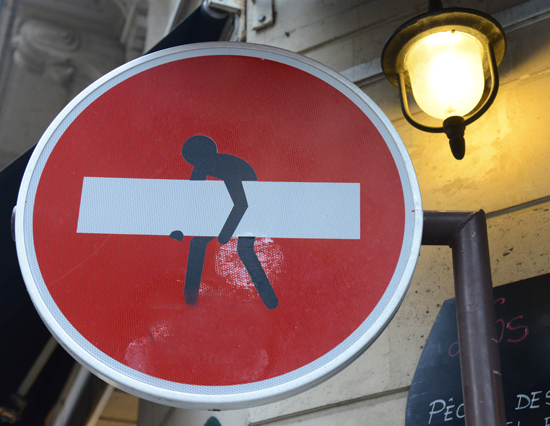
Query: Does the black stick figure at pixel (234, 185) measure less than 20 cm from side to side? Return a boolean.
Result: True
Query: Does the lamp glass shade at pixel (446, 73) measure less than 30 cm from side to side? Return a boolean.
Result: True
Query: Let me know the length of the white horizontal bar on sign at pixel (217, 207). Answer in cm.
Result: About 44.6 cm
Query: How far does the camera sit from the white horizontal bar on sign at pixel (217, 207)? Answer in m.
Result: About 1.472 m
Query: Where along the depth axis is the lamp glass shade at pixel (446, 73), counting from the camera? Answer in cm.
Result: About 174.2 cm
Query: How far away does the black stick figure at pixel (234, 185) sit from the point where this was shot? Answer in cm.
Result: About 148.9 cm
